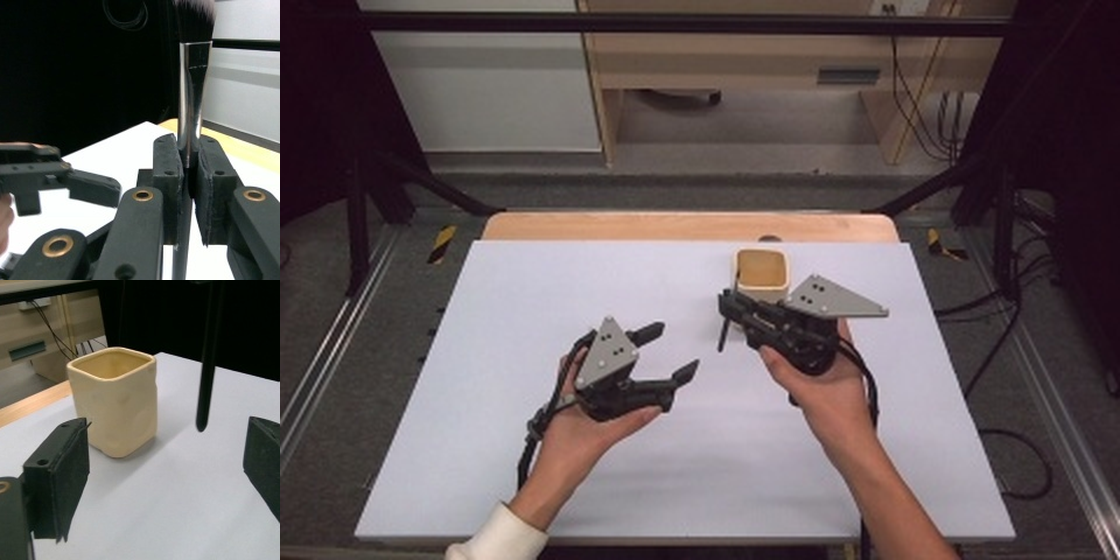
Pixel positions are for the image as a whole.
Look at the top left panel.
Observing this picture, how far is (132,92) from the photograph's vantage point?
61.54 inches

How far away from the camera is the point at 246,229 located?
0.061 meters

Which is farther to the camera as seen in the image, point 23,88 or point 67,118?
point 67,118

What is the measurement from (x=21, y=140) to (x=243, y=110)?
1291 millimetres

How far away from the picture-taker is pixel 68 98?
1.321m

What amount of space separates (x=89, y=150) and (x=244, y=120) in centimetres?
133.1

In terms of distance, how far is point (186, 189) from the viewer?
0.309ft

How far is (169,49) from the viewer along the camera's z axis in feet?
4.906

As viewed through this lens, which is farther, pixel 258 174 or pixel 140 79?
pixel 140 79

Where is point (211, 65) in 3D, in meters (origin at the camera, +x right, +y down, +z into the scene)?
(0.484, -0.499, 1.668)

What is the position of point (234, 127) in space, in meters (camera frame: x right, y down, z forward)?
(0.660, -0.085, 1.704)

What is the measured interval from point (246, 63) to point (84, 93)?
95.5cm

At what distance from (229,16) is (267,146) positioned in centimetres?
81.4

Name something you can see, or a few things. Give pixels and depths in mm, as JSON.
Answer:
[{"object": "brush", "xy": [191, 88], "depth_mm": 80}]

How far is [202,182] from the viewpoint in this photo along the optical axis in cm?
8.3

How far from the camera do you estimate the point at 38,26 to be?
3.723ft

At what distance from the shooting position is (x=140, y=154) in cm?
52.9

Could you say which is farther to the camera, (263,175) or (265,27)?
(265,27)
